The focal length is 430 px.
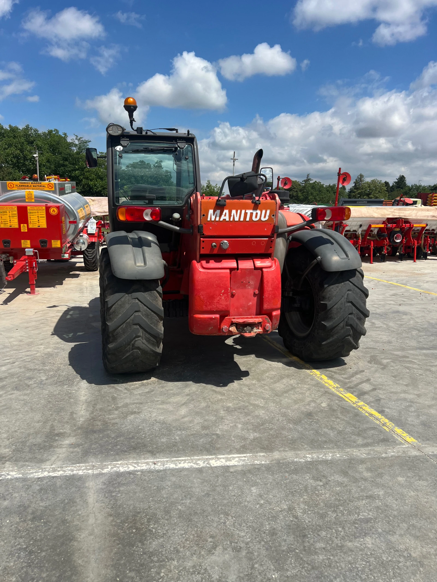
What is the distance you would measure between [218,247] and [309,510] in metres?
2.39

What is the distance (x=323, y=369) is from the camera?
4828mm

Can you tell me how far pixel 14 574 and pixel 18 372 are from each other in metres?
2.79

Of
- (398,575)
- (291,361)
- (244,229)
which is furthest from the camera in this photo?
(291,361)

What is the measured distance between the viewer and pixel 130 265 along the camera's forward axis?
13.3 ft

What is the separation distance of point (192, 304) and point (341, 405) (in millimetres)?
1661

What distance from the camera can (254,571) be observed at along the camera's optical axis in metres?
2.15

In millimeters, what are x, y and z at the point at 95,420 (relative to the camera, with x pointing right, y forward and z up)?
(-1029, 3596, -1078)

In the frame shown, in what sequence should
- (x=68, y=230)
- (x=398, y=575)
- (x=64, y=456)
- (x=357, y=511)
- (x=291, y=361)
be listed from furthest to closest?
(x=68, y=230), (x=291, y=361), (x=64, y=456), (x=357, y=511), (x=398, y=575)

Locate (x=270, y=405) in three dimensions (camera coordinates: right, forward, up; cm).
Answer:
(47, 392, -104)

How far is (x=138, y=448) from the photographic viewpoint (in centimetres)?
318

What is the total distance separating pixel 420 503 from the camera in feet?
8.68

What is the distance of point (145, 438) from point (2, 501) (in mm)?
1039

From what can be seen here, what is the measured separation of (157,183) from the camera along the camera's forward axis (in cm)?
555

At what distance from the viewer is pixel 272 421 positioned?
143 inches

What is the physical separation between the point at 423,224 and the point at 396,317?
31.7 ft

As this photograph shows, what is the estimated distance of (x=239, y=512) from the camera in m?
2.54

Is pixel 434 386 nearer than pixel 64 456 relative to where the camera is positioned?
No

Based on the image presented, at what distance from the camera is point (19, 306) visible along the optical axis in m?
7.70

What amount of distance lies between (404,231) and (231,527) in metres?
15.0

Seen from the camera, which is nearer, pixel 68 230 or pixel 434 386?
pixel 434 386

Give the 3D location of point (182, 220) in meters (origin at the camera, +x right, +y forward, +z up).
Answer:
(-0.46, 5.46, 0.89)

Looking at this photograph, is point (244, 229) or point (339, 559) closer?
point (339, 559)
